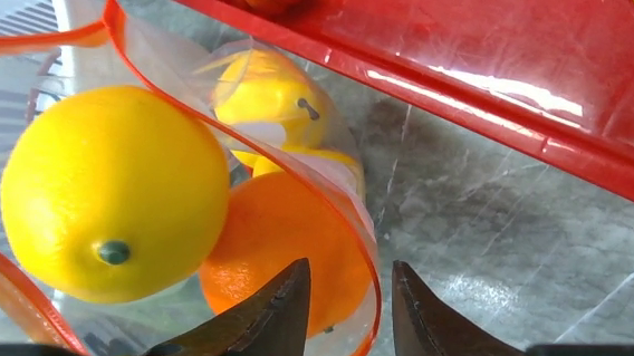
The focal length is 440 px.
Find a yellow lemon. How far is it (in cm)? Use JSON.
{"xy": [116, 179], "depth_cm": 11.3}
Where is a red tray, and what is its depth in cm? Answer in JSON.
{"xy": [524, 46], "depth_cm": 28.1}
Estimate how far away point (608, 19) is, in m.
0.254
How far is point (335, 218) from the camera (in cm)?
16.5
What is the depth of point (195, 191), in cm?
12.7
